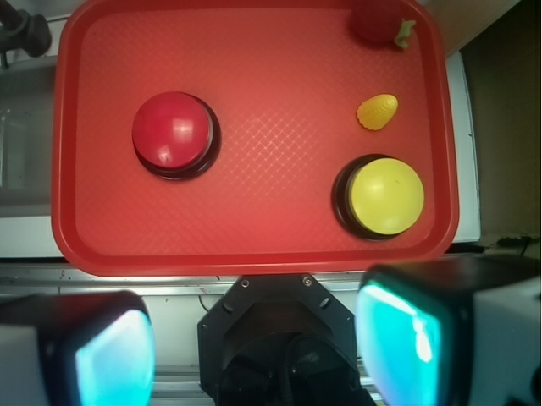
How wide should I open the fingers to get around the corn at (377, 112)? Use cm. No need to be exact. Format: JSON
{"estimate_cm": 4}
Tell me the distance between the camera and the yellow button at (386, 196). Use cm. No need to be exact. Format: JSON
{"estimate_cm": 25}
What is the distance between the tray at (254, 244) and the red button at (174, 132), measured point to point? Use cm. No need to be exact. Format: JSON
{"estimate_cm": 13}
